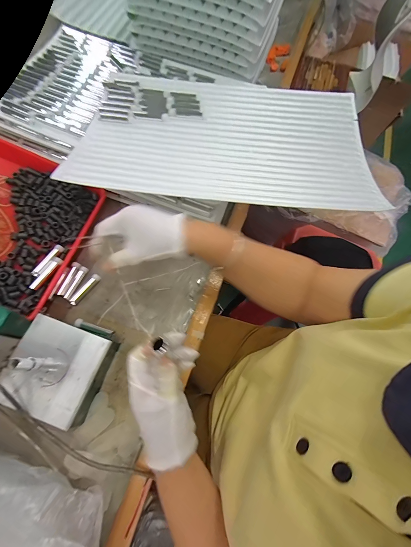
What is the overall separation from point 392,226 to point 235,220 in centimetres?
69.7

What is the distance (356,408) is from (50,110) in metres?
0.646

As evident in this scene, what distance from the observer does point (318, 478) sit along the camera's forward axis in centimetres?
16.9

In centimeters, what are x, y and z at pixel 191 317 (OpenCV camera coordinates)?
(-2.5, 7.7, 42.6)

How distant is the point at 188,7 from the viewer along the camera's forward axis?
0.520m

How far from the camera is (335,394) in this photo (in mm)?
203

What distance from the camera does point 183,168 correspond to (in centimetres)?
40.7

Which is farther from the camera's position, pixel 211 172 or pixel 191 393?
pixel 191 393

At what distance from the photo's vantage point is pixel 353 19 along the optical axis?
1409 millimetres

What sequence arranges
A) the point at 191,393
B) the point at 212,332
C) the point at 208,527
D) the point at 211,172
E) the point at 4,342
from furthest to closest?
the point at 191,393 > the point at 212,332 > the point at 211,172 > the point at 208,527 > the point at 4,342

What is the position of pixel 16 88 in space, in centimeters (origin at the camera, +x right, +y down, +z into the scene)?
(-36.9, -36.0, 47.5)

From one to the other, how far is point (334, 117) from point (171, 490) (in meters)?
0.651

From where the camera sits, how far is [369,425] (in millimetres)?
170

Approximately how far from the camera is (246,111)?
48.4 cm

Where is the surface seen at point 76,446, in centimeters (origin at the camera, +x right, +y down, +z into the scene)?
(-18.2, 24.4, 34.4)

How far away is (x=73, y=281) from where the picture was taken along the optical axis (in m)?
0.433

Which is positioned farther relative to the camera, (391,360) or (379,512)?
(391,360)

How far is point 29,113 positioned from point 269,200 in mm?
471

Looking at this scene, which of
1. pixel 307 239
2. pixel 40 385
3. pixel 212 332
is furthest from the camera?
pixel 307 239

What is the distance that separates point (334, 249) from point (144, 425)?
66.2 cm

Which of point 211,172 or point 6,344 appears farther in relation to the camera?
point 211,172

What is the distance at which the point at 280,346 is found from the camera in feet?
1.141

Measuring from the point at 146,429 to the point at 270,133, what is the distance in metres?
0.510
